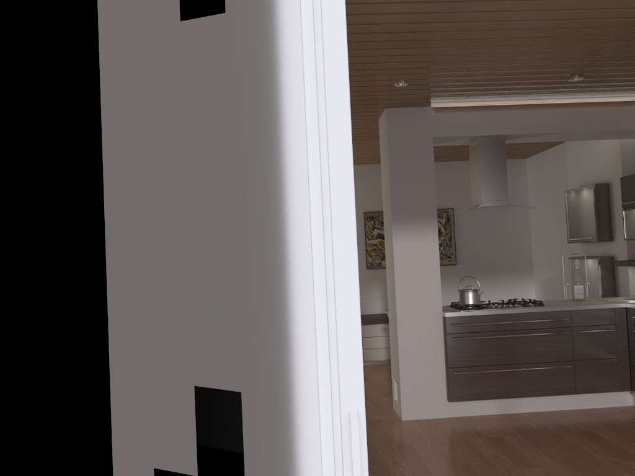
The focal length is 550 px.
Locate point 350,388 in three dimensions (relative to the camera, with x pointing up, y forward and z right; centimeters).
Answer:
(-35, 129, 8)

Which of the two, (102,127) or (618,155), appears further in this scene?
(618,155)

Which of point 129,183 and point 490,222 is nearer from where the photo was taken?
point 129,183

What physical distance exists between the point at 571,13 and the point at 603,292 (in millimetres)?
3455

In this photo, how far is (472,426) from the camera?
4.47 m

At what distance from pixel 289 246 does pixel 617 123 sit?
4.67 m

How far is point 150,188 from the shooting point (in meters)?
1.25

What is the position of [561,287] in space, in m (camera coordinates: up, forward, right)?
(-0.64, 7.02, 3.11)

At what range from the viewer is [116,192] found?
1.25 metres

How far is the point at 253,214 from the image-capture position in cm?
126

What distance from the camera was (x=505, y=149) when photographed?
4.92 m

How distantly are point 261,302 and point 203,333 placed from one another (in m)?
0.15

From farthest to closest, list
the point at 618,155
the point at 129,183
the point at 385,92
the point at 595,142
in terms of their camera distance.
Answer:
1. the point at 595,142
2. the point at 618,155
3. the point at 385,92
4. the point at 129,183

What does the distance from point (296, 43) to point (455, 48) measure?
2472mm

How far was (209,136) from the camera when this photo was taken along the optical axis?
126cm

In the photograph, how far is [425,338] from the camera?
474 centimetres

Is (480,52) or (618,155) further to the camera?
(618,155)

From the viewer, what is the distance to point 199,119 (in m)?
1.26

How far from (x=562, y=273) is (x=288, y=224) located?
258 inches

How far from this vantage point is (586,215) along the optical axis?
5.79 metres

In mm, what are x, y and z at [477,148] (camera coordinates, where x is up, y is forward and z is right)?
(801, 4917, 1433)

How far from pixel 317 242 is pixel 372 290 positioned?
6497 mm

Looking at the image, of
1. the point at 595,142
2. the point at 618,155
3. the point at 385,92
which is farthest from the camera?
the point at 595,142
